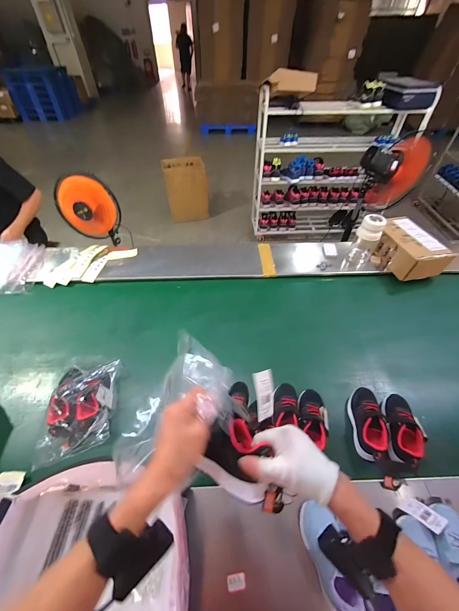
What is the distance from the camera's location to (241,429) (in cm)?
40.7

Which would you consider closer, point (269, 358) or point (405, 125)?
point (269, 358)

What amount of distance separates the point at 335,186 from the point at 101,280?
1987 millimetres

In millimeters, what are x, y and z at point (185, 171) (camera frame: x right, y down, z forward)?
(-394, -1194, 2216)

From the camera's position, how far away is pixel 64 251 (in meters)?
1.29

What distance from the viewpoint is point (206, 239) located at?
2.56 m

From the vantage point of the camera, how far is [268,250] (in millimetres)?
1199

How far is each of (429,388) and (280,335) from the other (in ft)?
1.96

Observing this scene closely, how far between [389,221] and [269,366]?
2.962 ft

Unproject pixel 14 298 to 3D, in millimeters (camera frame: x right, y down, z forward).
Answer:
(-867, -28, 1001)

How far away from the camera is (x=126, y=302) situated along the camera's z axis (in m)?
1.01

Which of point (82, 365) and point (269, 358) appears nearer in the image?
point (82, 365)

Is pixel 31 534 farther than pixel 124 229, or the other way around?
pixel 124 229

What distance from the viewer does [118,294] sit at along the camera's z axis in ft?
3.40

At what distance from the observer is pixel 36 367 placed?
82.6cm

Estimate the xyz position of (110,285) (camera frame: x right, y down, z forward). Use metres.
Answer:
(-0.512, -0.088, 1.071)

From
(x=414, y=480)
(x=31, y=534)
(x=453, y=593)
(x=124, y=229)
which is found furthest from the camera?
(x=124, y=229)

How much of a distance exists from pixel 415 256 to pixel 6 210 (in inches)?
75.20

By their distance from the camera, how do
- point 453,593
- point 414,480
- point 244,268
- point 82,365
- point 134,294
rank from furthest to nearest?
point 244,268 > point 134,294 > point 82,365 > point 414,480 > point 453,593

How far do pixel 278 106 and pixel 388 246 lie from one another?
3.811 feet

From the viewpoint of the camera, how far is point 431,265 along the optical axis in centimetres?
103.1

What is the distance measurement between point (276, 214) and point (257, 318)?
1.33 metres

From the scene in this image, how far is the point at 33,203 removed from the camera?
4.113ft
